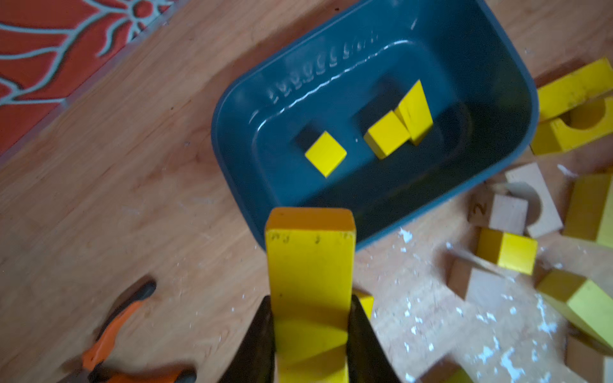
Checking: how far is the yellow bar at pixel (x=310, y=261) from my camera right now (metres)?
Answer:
0.069 m
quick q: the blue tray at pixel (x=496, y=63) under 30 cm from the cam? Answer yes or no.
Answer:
Yes
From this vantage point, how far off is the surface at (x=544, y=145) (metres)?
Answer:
0.207 m
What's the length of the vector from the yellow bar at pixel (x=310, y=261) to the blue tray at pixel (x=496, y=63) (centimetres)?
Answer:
22.7 cm
